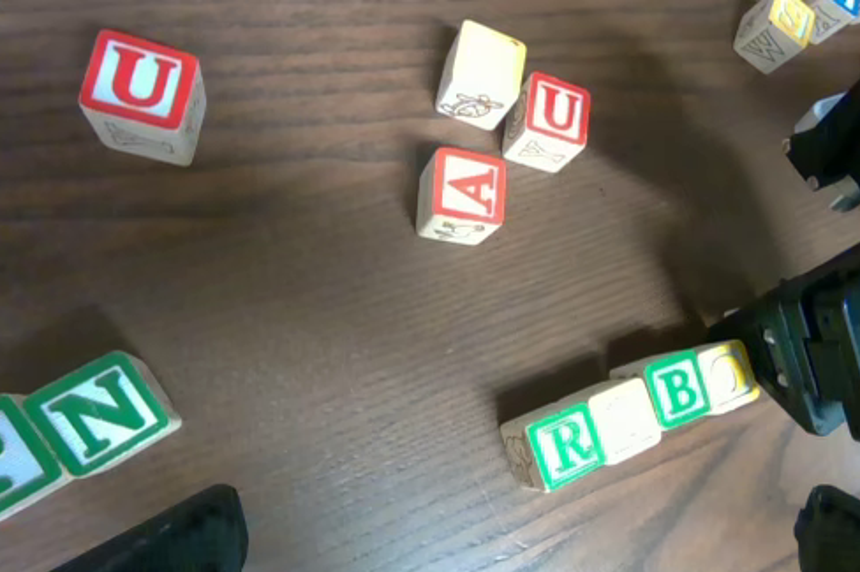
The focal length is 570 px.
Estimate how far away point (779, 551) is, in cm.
30.3
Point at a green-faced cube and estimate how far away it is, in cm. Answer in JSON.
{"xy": [99, 414], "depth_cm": 17.3}
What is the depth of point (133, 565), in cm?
6.9
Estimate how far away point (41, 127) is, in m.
0.206
